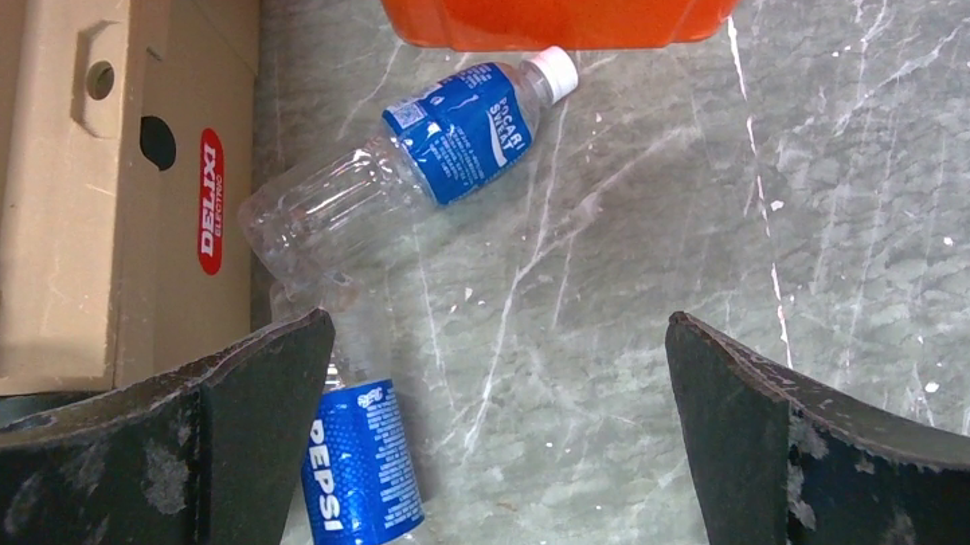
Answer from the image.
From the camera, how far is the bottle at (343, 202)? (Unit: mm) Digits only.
310
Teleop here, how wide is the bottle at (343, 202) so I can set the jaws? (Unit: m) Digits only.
0.06
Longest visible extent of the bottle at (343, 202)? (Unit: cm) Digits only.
21
